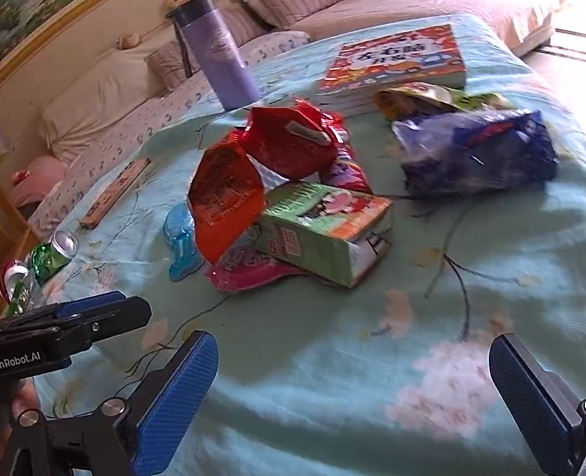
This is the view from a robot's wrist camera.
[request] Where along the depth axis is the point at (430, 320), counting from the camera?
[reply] Approximately 160 mm
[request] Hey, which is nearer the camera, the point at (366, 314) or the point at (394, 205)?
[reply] The point at (366, 314)
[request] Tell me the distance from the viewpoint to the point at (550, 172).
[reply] Approximately 162 mm
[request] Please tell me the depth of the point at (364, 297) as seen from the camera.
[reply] Approximately 189 mm
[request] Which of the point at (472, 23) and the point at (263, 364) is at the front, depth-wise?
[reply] The point at (263, 364)
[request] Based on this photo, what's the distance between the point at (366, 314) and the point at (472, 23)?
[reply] Approximately 540 mm
